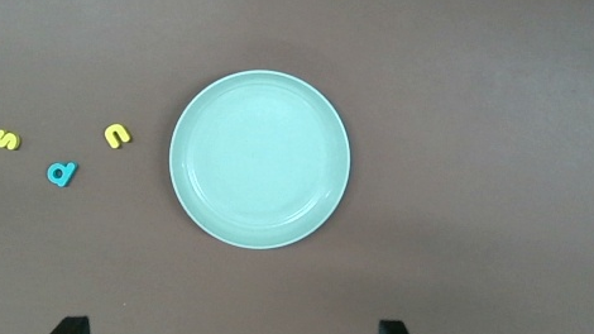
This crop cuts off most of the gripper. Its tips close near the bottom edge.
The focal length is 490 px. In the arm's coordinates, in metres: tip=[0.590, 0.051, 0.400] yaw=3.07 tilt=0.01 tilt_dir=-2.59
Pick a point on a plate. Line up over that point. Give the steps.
Plate: at (260, 143)
Going straight down, the gripper lands at: (254, 166)
Offset right in the picture ≈ 0.007 m
Offset up in the picture ≈ 0.027 m
Picture right, in the arm's axes = (cos(yaw), sin(yaw)) = (cos(3.07), sin(3.07)) = (-0.997, 0.072)
Picture up, in the arm's axes = (-sin(yaw), cos(yaw)) = (-0.072, -0.997)
Move = offset right × picture right + offset up × picture up = 0.007 × (-0.997, 0.072) + 0.027 × (-0.072, -0.997) = (-0.009, -0.026) m
Goal = tip + move = (0.590, 0.051) + (-0.009, -0.026) = (0.581, 0.025) m
Distance to move = √((-0.009)² + (-0.026)²) = 0.028 m
Lined up to begin with (within 0.02 m)? 0.028 ≥ 0.02, so no
